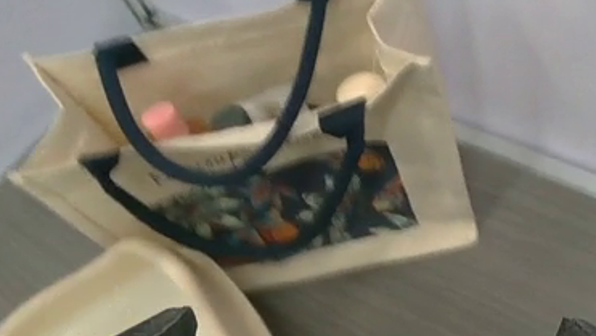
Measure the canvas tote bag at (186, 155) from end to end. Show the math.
True size ≈ 33.6 cm
Endpoints: (28, 192), (444, 95)
Size in pixels = √((444 - 28)² + (192 - 95)²) = 427 px
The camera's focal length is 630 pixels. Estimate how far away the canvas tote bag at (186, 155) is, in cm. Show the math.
Depth = focal length × true size / size in pixels = 630 × 33.6 / 427 = 49.6 cm
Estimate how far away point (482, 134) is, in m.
0.72
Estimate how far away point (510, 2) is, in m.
0.55
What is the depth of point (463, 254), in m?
0.64
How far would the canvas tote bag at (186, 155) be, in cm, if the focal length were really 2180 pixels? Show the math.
Depth = focal length × true size / size in pixels = 2180 × 33.6 / 427 = 171.5 cm
